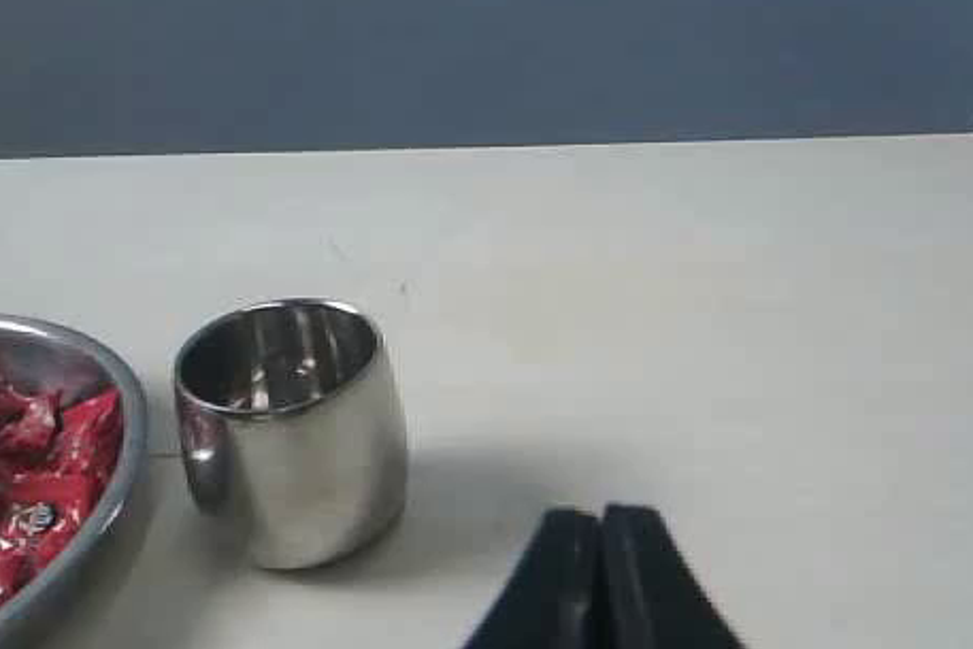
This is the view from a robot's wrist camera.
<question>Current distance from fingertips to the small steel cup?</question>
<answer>28.8 centimeters.</answer>
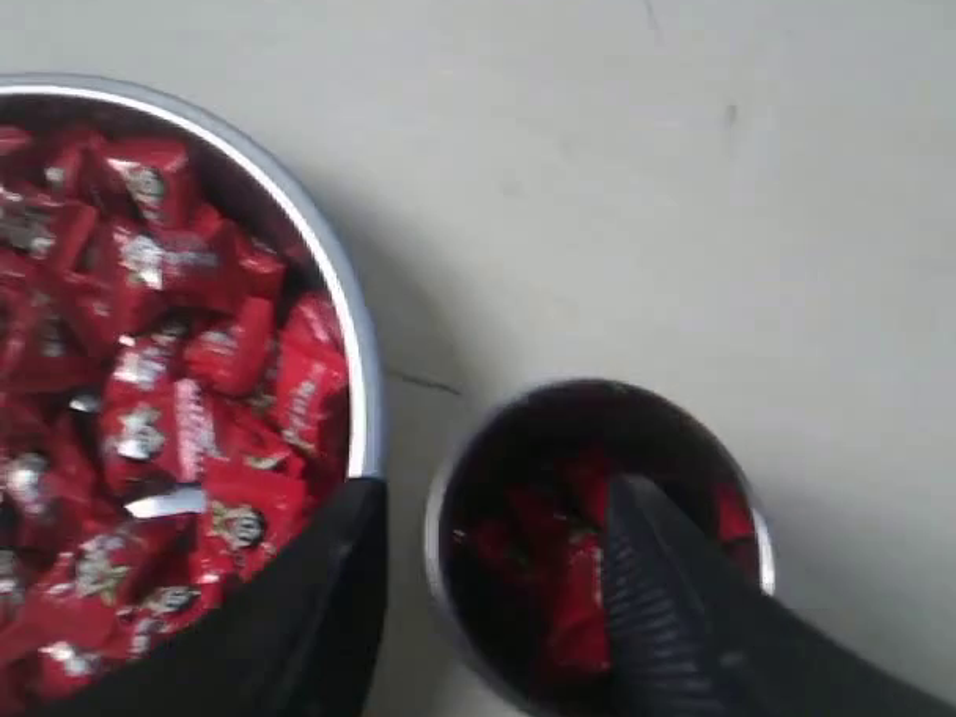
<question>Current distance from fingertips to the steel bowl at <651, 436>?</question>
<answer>6.3 centimeters.</answer>
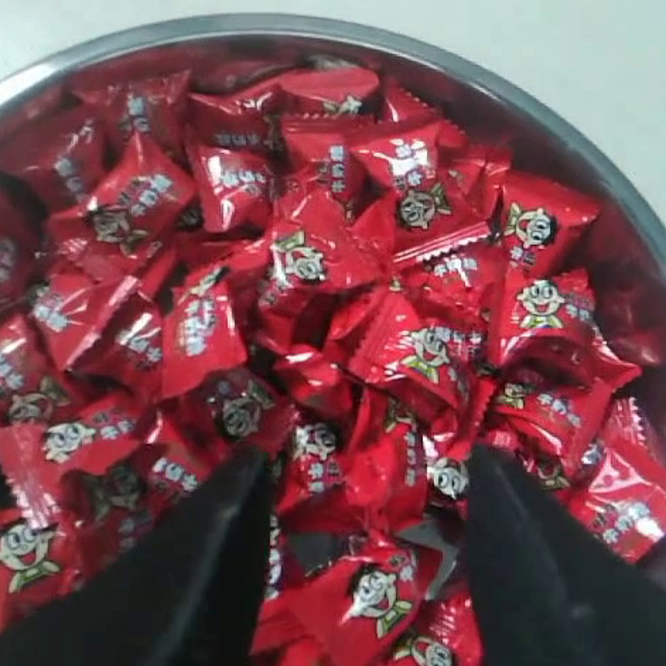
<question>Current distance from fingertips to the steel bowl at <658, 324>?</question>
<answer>12.1 centimeters.</answer>
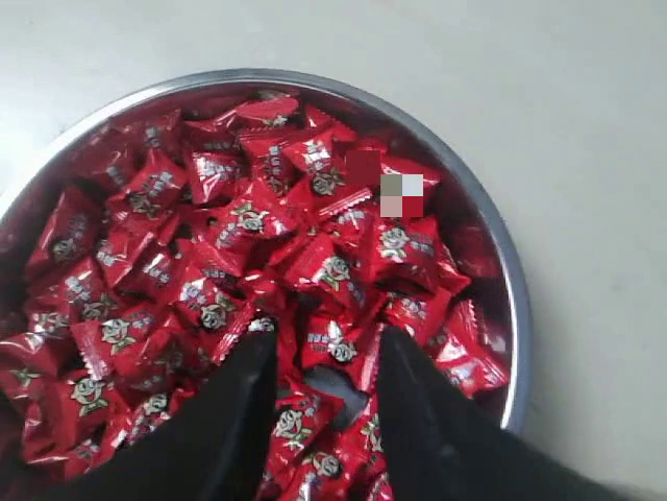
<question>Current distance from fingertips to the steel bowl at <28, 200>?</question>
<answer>17.8 centimeters.</answer>
